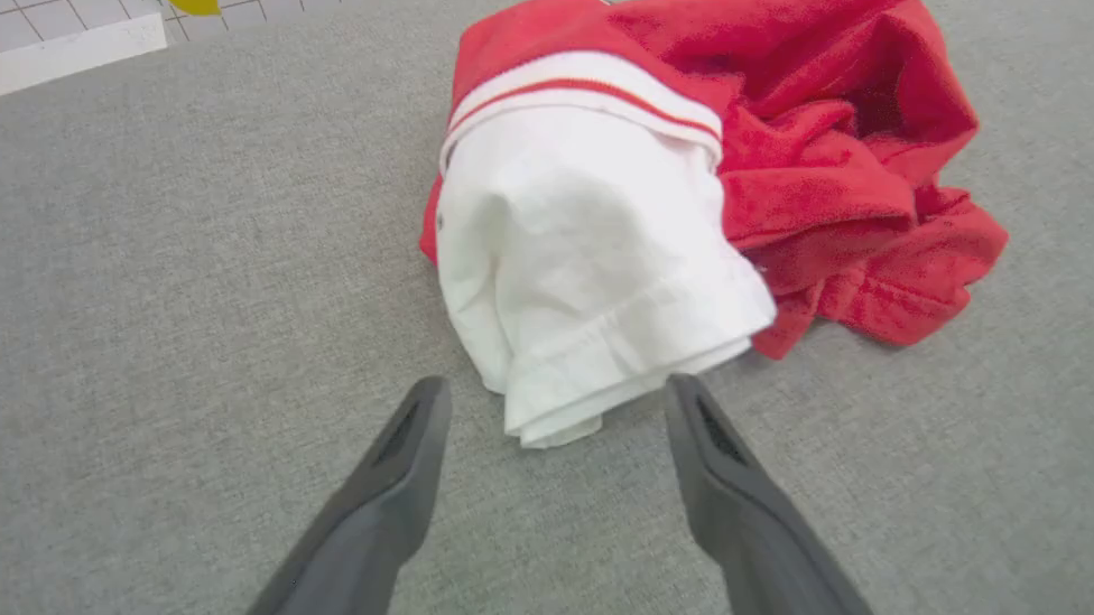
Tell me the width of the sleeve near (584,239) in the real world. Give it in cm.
7.7 cm
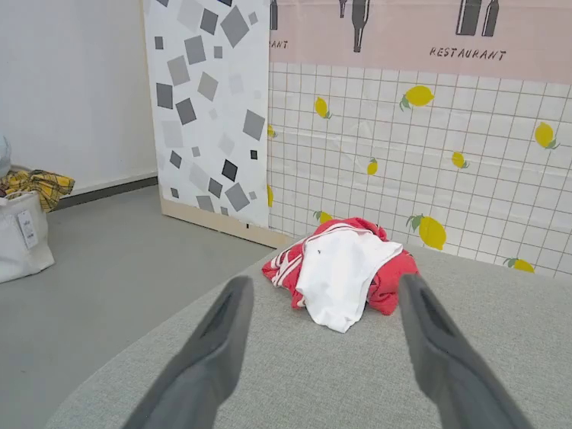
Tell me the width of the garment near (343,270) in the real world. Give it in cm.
7.8 cm
